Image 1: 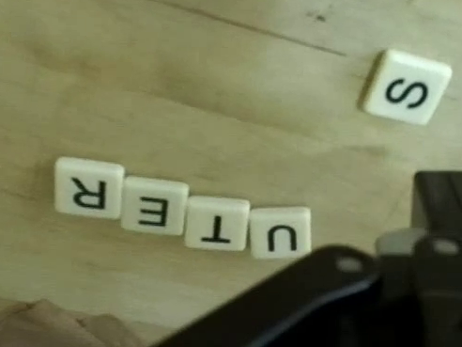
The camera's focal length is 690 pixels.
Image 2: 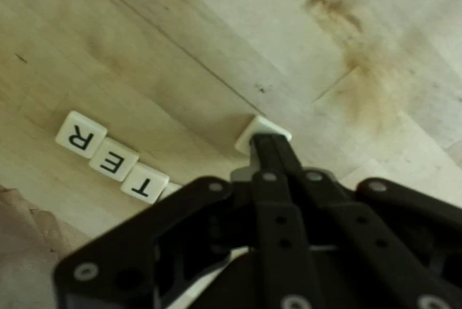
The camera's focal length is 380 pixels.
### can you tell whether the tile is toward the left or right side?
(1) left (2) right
1

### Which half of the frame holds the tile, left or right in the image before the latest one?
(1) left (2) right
2

